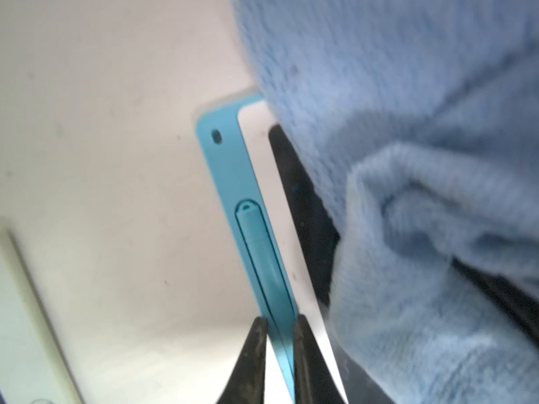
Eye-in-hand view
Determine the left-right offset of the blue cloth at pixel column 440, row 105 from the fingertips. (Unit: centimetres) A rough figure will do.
Right 5cm

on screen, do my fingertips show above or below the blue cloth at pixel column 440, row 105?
Below

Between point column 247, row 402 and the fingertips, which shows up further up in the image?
The fingertips

